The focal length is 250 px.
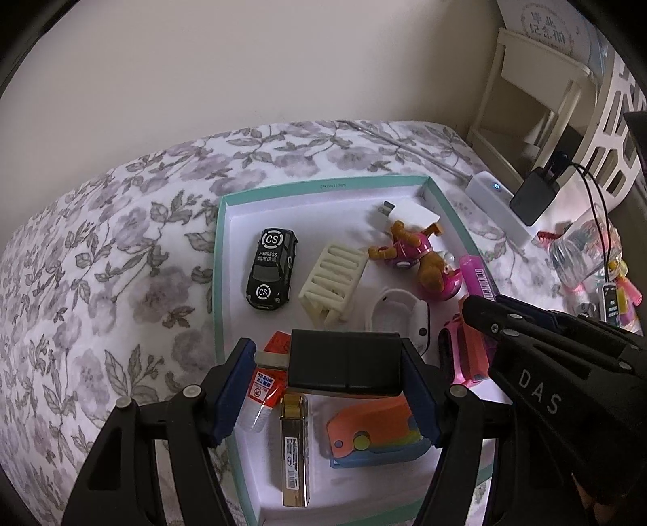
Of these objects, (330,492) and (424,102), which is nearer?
(330,492)

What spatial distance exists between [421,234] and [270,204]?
152mm

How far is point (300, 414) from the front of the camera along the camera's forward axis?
141 mm

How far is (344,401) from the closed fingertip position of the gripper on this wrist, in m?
0.07

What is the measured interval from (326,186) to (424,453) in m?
0.25

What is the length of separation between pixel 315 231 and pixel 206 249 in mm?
111

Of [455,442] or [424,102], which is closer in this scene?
[455,442]

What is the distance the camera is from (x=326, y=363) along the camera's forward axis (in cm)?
10.0

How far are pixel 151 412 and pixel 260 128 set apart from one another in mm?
417

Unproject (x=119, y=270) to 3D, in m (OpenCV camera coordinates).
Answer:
(-0.233, -0.009, 0.215)

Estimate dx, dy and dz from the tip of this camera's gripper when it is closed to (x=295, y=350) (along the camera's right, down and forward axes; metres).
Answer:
(-0.011, -0.005, -0.029)

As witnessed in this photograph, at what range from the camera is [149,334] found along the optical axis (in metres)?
0.18

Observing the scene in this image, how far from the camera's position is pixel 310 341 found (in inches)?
4.09

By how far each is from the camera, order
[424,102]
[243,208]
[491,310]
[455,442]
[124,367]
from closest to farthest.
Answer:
1. [455,442]
2. [491,310]
3. [124,367]
4. [243,208]
5. [424,102]

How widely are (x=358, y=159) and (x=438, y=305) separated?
21.8cm

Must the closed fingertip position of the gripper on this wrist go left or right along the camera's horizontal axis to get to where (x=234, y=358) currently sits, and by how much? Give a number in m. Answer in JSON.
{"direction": "left", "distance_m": 0.037}

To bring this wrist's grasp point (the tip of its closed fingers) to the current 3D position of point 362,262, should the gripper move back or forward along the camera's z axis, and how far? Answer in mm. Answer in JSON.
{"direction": "forward", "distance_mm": 36}

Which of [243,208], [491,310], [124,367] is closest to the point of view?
[491,310]

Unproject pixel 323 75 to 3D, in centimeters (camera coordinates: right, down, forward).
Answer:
(0.1, -34.2, 31.7)

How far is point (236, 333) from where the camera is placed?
18.6 cm

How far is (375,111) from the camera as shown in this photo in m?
0.39

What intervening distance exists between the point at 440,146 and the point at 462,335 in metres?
0.34

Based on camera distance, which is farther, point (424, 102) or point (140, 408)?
point (424, 102)

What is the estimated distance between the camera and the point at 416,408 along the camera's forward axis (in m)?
0.08

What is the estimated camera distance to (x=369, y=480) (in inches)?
5.20

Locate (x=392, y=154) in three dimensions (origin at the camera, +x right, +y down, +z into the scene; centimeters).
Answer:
(10.2, -18.1, 32.2)

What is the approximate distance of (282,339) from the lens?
0.17 meters
